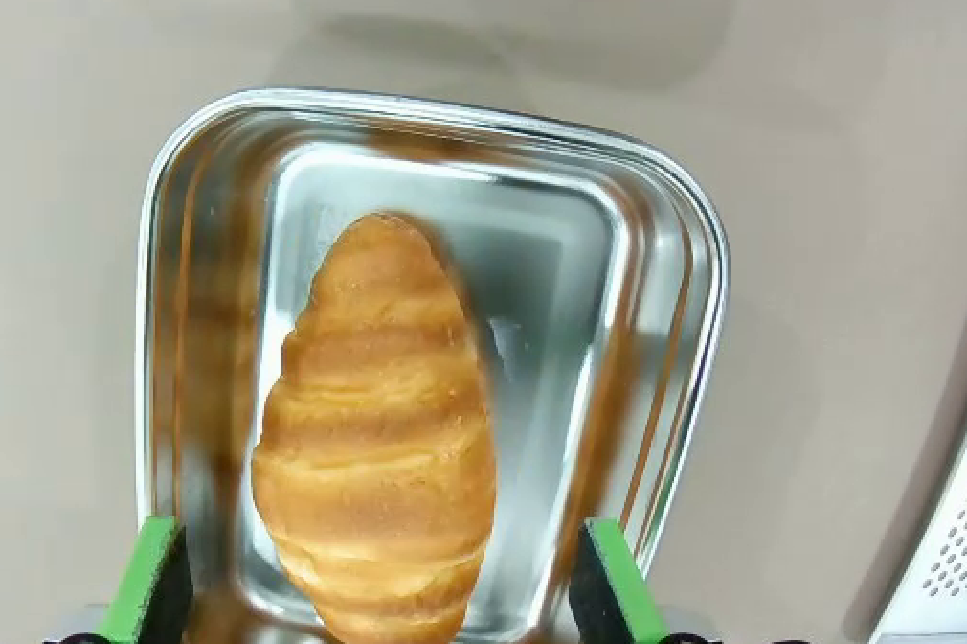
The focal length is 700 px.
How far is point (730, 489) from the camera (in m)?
0.20
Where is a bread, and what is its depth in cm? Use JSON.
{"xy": [376, 436], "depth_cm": 16.8}
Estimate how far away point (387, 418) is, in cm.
16.8
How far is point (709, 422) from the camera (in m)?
0.20
